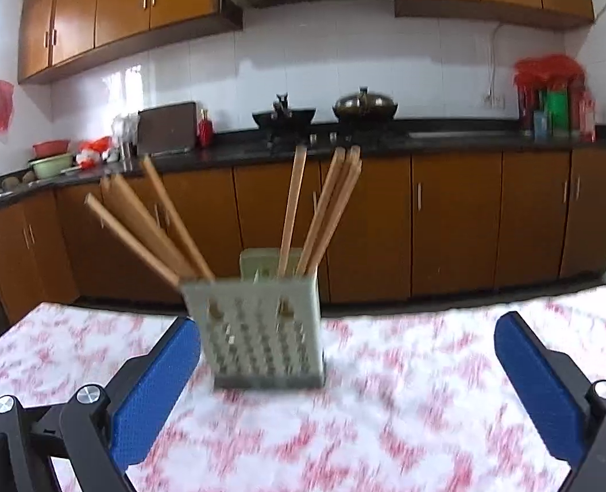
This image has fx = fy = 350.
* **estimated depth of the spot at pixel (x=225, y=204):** 5.0 feet
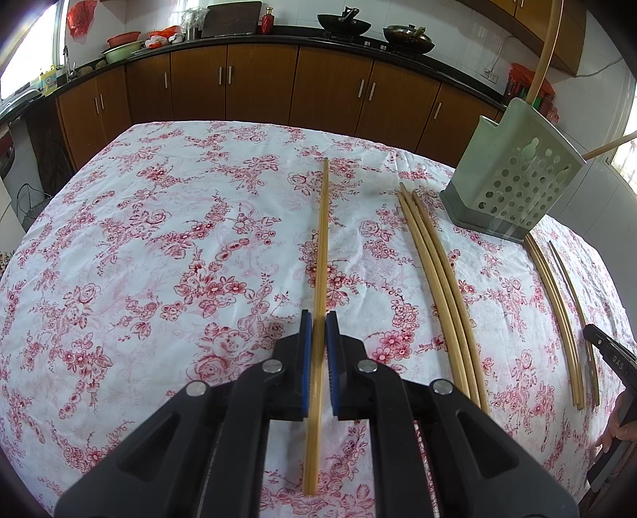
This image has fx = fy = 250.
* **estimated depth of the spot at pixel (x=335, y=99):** 3.5 feet
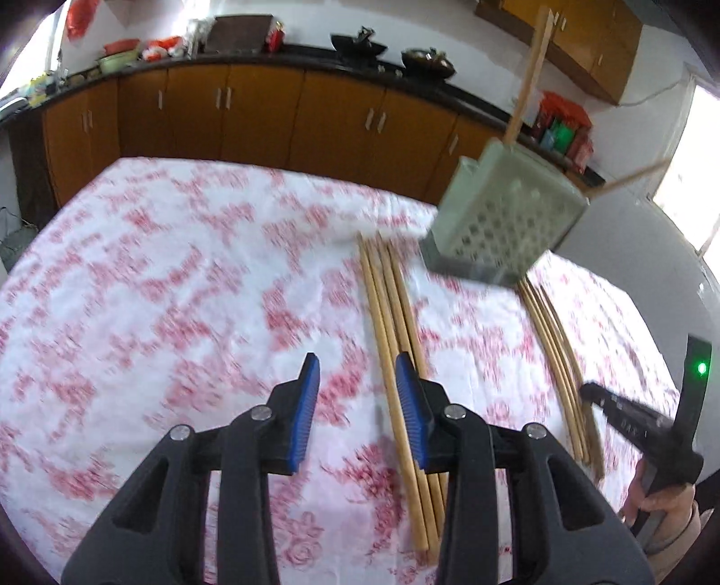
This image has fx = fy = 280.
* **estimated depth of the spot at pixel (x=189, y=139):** 3.6 feet
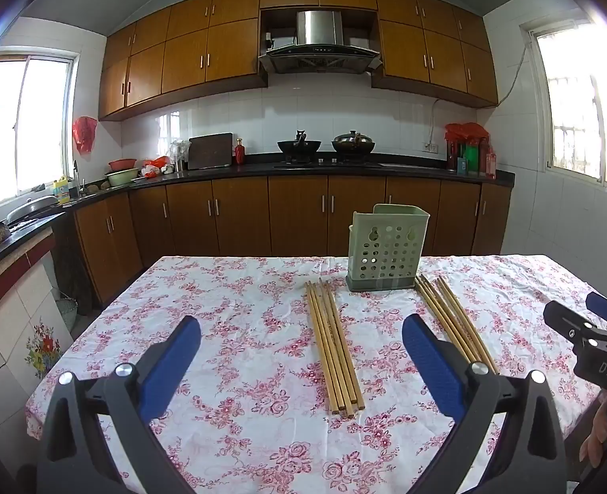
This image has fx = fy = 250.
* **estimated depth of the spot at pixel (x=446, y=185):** 4.8 feet
